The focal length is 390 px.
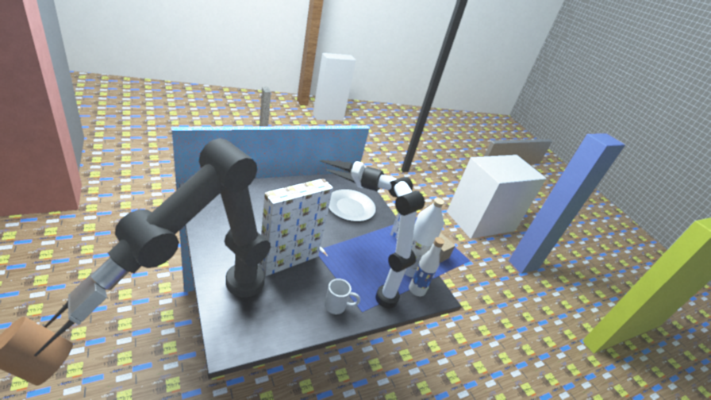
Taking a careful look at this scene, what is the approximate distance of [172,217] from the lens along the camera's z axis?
83.2 cm

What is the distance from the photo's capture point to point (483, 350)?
2092mm

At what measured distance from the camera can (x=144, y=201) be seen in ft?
8.045

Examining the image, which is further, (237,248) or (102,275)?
(237,248)

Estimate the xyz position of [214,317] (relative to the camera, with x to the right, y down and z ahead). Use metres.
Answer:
(-0.396, 0.331, 1.101)

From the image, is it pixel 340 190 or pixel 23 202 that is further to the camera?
pixel 23 202

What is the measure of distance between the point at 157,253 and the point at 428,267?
2.553 feet

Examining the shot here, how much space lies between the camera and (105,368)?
5.320ft

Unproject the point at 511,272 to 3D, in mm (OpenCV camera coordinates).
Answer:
(1053, 491, 2645)

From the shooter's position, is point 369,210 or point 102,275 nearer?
point 102,275

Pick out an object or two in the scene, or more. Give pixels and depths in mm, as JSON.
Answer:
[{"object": "box", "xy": [294, 224], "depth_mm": 1191}, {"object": "mug", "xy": [24, 348], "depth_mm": 715}, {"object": "bottle", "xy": [426, 269], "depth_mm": 1250}]

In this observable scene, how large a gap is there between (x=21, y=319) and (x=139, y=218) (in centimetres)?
27.6

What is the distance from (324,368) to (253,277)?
0.866m

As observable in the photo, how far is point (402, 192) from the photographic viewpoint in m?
1.136

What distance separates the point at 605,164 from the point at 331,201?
5.295 ft

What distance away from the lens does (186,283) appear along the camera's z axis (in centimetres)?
195.9

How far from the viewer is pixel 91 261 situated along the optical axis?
6.629 feet

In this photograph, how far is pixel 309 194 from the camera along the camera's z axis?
115.1 centimetres
